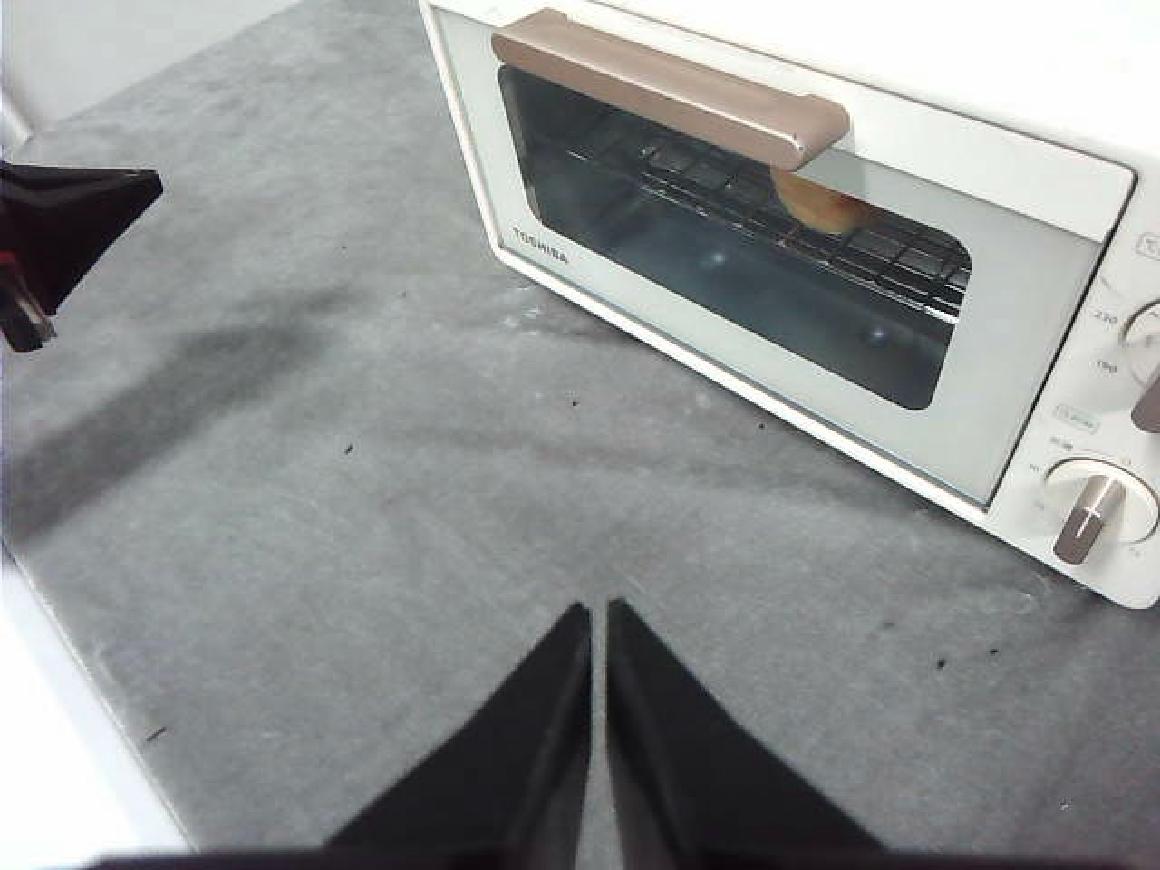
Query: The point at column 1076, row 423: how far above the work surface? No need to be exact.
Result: Roughly 0.11 meters
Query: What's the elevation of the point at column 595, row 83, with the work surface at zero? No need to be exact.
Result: Roughly 0.18 meters
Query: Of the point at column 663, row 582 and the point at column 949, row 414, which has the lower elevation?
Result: The point at column 663, row 582
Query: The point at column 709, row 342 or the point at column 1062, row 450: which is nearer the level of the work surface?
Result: The point at column 709, row 342
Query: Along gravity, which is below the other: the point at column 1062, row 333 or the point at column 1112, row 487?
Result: The point at column 1112, row 487
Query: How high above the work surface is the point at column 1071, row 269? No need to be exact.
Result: Roughly 0.16 meters
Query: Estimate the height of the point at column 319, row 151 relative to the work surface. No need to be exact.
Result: Roughly 0.00 meters
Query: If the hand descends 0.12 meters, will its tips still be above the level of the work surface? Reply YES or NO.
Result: YES
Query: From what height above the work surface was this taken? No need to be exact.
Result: Roughly 0.34 meters
